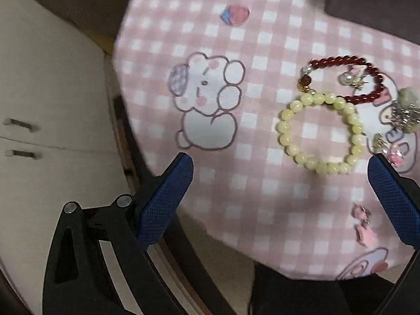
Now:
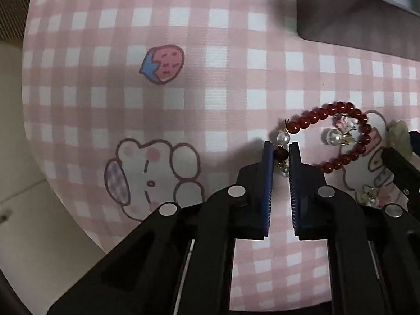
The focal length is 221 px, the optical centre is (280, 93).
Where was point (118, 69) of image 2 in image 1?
[206, 14]
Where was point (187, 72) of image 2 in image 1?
[249, 21]
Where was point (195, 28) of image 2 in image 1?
[259, 0]
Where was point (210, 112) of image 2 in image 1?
[259, 45]
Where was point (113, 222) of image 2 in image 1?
[159, 110]
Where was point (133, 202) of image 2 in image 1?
[185, 95]
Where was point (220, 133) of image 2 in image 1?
[263, 59]
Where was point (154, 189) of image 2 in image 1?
[205, 87]
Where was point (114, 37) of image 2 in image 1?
out of view
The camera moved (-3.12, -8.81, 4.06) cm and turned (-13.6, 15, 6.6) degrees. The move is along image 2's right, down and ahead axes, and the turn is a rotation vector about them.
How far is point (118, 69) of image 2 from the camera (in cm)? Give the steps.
Match in image 1: (206, 14)
Lens distortion: too large to triangulate
Depth ≈ 10.1 cm
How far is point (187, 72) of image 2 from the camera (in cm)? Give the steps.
Match in image 1: (249, 21)
Lens distortion: too large to triangulate
Depth ≈ 11.5 cm
